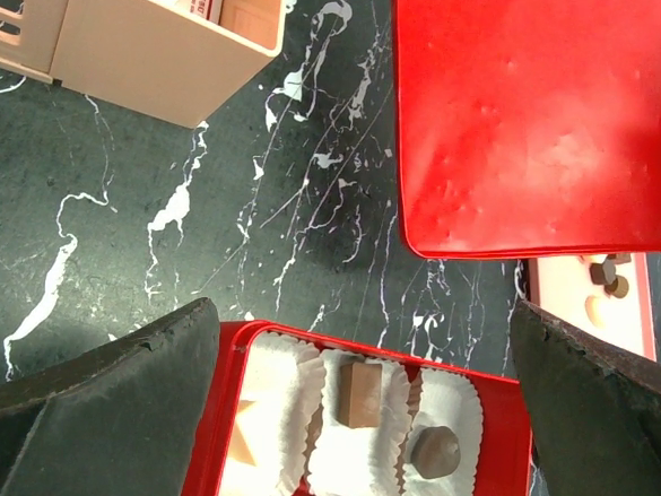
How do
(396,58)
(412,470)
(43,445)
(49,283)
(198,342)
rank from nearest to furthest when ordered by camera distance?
(43,445) < (198,342) < (49,283) < (396,58) < (412,470)

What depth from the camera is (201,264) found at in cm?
25.4

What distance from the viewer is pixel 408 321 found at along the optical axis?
328 mm

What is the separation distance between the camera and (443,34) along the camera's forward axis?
10.06 inches

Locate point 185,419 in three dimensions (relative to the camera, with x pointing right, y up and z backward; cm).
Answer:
(-3.6, -4.3, -12.5)

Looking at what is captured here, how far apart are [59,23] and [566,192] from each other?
24.9 cm

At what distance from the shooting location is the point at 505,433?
30.3 cm

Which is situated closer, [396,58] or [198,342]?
[198,342]

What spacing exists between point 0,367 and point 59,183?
80mm

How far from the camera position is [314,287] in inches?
11.43

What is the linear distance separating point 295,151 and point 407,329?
5.39 inches

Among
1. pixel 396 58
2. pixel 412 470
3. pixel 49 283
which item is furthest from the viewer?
pixel 412 470

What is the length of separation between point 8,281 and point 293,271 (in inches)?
5.25

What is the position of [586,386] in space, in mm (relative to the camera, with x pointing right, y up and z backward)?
(51, -28, -92)

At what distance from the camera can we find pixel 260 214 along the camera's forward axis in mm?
277

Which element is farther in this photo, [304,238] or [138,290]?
[304,238]

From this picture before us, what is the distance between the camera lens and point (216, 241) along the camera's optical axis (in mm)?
261

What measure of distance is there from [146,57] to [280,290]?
0.439 feet

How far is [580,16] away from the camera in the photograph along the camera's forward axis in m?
0.269

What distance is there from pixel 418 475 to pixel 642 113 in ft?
0.833

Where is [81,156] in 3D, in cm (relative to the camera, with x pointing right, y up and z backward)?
(-11.2, 4.1, -23.1)

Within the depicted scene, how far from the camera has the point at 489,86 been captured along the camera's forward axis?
0.259 m

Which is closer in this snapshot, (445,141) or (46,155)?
(46,155)
